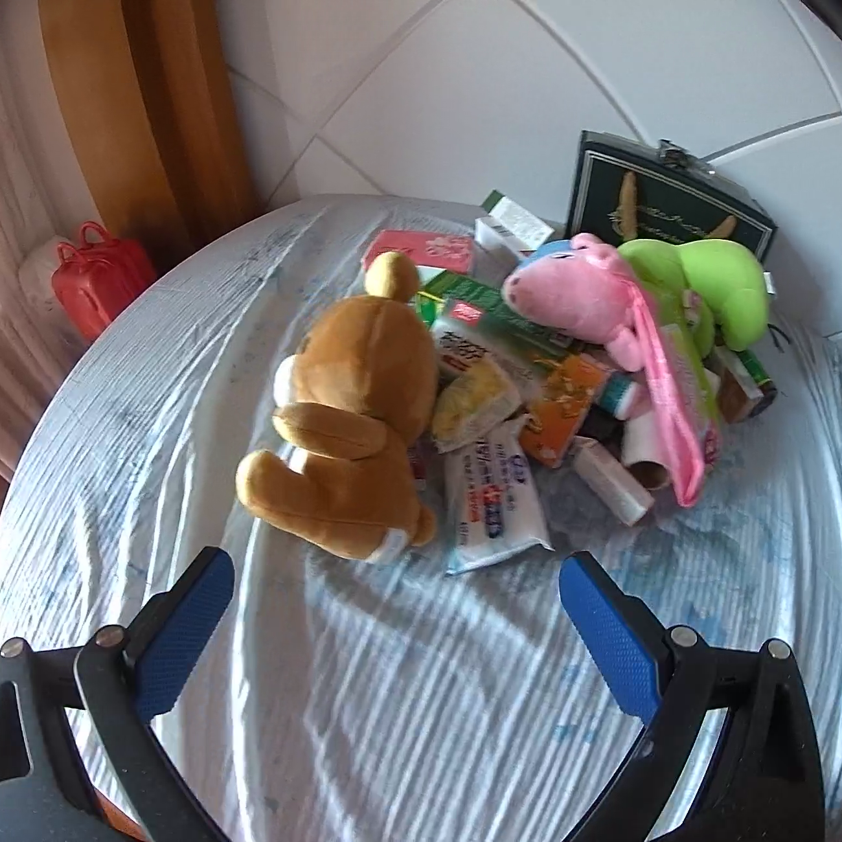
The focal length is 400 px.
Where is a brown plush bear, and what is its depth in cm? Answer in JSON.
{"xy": [356, 393], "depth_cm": 21.5}
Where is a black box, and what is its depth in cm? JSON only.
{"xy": [684, 200], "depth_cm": 29.7}
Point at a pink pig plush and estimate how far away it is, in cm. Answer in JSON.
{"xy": [576, 287], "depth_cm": 23.9}
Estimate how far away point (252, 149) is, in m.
0.549
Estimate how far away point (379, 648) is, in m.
0.233
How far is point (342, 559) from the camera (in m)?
0.269
